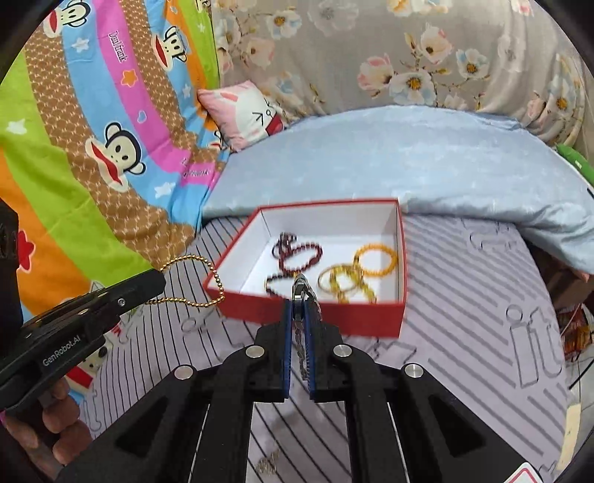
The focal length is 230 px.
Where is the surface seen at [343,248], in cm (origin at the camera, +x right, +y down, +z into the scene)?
(6.9, -0.2, 34.6)

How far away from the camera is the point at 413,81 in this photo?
0.720 metres

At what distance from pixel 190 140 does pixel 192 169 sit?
14.3 cm

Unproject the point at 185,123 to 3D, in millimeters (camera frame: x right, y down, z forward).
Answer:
(-421, -471, 690)

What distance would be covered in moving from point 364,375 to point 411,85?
44.91 inches

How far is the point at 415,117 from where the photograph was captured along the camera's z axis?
0.747m

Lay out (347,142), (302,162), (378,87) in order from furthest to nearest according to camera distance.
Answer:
(378,87)
(347,142)
(302,162)

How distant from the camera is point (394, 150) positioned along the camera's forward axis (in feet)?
1.721

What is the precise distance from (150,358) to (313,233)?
33.3cm

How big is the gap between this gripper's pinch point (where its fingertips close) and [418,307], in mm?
177

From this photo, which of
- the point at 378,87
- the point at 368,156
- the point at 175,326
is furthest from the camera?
the point at 378,87

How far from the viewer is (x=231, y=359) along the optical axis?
2.84 inches

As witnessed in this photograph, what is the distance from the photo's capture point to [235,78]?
2.932ft

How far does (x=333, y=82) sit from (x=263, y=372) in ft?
3.768

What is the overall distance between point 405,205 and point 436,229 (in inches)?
2.64

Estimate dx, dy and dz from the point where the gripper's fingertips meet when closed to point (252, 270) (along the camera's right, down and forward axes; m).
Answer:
(-0.074, -0.004, 0.231)

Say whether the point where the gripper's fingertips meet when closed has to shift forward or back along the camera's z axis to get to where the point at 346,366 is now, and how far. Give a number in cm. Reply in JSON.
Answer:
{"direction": "back", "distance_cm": 5.8}

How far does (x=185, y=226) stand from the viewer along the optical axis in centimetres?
50.5

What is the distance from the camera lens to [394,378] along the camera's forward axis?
0.066m

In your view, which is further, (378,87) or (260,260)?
(378,87)

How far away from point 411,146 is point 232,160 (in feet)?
2.026

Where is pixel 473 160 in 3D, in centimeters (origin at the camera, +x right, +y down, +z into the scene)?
(43.1, -22.1, 41.4)

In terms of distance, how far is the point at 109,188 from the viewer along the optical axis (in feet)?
1.271

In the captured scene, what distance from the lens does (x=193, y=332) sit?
11.38 inches

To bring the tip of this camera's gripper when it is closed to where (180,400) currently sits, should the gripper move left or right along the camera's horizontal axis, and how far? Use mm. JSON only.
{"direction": "left", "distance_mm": 36}

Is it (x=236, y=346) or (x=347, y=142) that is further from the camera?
(x=347, y=142)

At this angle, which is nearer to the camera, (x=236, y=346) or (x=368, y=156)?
(x=236, y=346)
